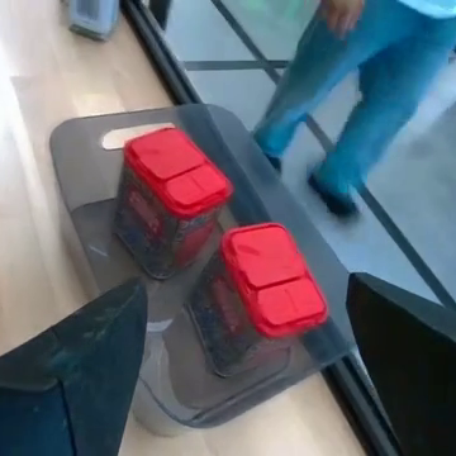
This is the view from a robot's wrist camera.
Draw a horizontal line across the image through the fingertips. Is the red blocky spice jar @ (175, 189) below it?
no
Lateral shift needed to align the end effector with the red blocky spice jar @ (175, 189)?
2.8 centimetres to the left
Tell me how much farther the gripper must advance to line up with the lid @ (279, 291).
approx. 10.1 centimetres
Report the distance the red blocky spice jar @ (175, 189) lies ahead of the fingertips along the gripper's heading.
approx. 14.0 centimetres
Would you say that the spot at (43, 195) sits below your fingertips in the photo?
no
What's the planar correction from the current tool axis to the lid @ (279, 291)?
3.0 centimetres to the right / 5.4 centimetres down
